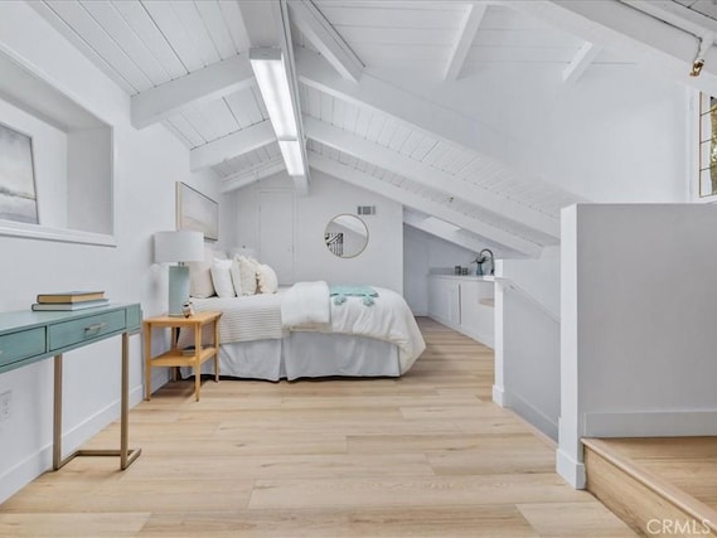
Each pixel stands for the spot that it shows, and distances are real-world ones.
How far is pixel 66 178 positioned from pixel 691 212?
3285 mm

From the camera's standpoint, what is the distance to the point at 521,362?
288cm

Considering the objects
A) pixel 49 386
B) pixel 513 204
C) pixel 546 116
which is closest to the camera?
pixel 49 386

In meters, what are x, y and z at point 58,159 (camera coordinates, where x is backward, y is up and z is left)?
(-2.24, 0.64, 1.76)

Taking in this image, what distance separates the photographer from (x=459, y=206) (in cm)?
542

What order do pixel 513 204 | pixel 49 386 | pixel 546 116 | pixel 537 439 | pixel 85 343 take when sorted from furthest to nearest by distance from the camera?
pixel 513 204 > pixel 546 116 > pixel 537 439 > pixel 49 386 > pixel 85 343

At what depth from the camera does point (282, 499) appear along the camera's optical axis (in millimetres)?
1632

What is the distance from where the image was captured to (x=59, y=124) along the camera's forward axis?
7.32 feet

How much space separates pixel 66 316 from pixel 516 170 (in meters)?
2.76

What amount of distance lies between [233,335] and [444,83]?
2582 millimetres

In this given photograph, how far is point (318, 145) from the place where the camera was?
5.32 m

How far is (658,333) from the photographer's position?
1789 mm

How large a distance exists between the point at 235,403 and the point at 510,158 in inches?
103

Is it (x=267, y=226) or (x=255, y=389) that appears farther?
(x=267, y=226)

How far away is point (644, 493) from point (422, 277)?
21.5 feet

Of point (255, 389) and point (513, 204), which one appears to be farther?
point (513, 204)

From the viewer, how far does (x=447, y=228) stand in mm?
6954

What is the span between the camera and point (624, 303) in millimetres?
1784

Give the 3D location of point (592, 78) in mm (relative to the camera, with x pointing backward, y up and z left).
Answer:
(-2715, 1273, -1561)

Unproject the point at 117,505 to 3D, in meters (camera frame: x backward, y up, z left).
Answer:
(-1.57, -0.96, 0.98)

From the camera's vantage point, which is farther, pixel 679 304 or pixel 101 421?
pixel 101 421

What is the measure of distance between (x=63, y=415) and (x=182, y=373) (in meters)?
1.44

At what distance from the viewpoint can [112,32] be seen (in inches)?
82.2
